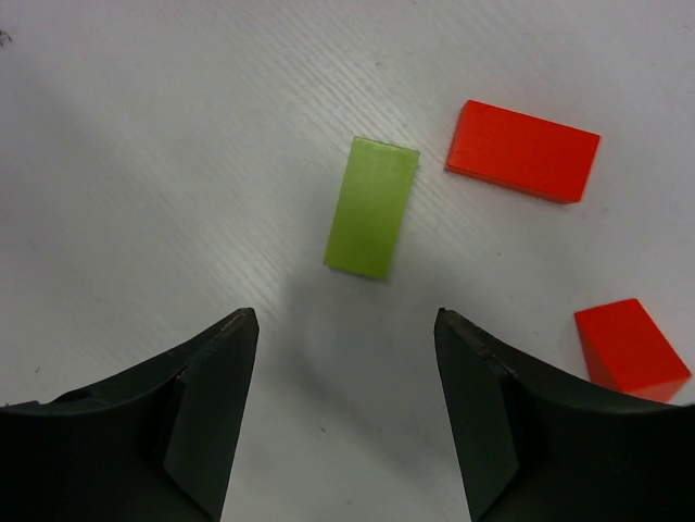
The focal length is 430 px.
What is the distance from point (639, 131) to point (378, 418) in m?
0.15

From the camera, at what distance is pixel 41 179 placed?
0.18 m

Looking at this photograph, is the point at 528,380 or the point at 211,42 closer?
the point at 528,380

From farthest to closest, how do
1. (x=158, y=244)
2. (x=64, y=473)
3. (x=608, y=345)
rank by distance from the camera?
1. (x=158, y=244)
2. (x=608, y=345)
3. (x=64, y=473)

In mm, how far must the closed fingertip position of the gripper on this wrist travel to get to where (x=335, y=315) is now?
29

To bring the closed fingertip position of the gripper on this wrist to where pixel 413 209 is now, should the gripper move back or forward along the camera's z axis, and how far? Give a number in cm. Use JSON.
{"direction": "forward", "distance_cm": 2.2}

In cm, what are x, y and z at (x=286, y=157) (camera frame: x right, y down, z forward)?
(-2.3, -4.1, 17.2)

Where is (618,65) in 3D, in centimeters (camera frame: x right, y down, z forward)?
(10.4, -7.3, 16.0)

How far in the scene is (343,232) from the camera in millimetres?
163

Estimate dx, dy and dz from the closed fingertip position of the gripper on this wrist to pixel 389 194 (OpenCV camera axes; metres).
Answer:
(0.017, -0.045, 0.010)

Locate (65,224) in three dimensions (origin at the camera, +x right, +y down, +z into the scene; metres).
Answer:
(-0.120, -0.015, 0.182)

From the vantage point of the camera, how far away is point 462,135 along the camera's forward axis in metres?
0.15

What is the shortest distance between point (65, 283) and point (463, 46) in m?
0.19

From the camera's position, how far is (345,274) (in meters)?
0.18

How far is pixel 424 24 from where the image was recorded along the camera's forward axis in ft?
0.54

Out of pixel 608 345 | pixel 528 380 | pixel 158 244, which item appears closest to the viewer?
pixel 528 380

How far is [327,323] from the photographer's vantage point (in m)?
0.18

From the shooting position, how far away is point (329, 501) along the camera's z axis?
0.614ft

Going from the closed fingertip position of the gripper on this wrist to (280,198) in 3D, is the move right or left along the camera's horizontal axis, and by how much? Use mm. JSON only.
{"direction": "left", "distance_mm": 26}

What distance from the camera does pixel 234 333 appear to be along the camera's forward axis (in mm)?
120

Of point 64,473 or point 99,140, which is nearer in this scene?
point 64,473

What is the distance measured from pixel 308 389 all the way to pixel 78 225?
0.398 ft

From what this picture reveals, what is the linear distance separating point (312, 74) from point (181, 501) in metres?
0.15

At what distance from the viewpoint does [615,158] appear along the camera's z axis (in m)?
0.16

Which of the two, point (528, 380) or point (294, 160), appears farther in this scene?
point (294, 160)

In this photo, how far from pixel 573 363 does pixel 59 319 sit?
0.22 metres

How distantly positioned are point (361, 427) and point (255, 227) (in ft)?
0.31
